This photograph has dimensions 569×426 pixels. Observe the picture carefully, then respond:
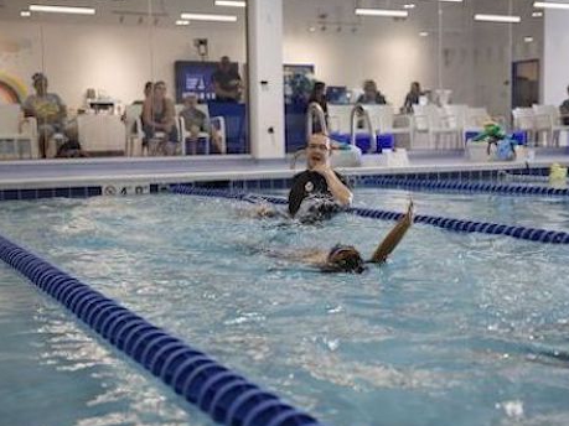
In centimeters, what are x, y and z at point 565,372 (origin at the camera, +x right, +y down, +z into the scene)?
(88, 50, 274)

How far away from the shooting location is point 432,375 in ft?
9.00

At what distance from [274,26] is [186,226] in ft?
20.9

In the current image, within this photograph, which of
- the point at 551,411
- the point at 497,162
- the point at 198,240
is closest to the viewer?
the point at 551,411

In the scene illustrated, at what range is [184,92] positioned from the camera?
13304mm

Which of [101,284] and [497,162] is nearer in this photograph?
[101,284]

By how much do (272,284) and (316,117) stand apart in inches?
343

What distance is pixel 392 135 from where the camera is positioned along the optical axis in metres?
14.3

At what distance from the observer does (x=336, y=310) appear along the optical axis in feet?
12.2

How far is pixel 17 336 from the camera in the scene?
3.39 metres

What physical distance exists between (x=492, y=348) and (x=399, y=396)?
0.63 m

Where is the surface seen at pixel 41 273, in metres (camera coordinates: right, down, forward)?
(-1.19, 0.29, 4.32)

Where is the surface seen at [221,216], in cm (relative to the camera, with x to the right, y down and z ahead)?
(-52, 3, 730)

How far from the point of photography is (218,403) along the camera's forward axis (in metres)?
2.26

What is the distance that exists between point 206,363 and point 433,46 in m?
13.3

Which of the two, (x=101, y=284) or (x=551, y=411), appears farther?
(x=101, y=284)

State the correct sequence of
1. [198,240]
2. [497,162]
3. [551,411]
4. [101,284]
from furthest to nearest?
[497,162] → [198,240] → [101,284] → [551,411]

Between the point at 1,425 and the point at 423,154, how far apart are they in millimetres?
12509

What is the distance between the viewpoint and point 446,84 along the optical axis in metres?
15.3

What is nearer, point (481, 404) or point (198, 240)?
point (481, 404)

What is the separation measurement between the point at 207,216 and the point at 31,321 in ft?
12.4

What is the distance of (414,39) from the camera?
1491 centimetres

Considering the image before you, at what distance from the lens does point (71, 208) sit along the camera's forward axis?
8.24 m
